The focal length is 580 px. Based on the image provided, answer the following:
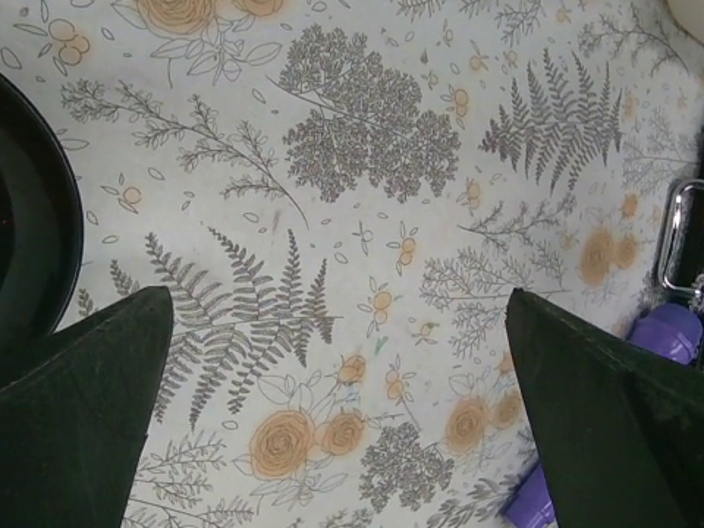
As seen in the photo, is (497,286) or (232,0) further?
(497,286)

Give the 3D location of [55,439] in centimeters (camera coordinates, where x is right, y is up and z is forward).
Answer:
(-4.7, -2.8, 9.2)

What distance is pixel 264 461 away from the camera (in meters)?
0.32

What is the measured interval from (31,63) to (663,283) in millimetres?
504

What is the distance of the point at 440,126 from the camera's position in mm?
343

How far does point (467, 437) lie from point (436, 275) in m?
0.13

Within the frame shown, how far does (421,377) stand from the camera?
0.38 m

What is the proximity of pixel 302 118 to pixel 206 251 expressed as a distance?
3.28 inches

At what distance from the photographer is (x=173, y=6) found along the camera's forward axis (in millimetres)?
245

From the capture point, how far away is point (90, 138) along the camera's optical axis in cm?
23.8

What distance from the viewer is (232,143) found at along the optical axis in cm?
27.3

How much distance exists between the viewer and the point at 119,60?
23.8 centimetres

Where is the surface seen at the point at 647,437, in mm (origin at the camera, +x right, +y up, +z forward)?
(43, -25, 84)

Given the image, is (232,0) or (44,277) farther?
(232,0)

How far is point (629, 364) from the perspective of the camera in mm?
95

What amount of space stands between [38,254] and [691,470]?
229 millimetres

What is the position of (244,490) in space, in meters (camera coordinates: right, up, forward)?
(-0.058, -0.122, 0.316)

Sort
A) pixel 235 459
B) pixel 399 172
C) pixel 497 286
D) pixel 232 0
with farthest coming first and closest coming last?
pixel 497 286 > pixel 399 172 > pixel 235 459 > pixel 232 0

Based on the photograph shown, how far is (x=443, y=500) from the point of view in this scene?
411mm

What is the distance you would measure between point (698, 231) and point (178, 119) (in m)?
0.47

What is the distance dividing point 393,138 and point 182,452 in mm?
201

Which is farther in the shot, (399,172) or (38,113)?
(399,172)

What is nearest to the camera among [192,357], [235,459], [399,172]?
[192,357]
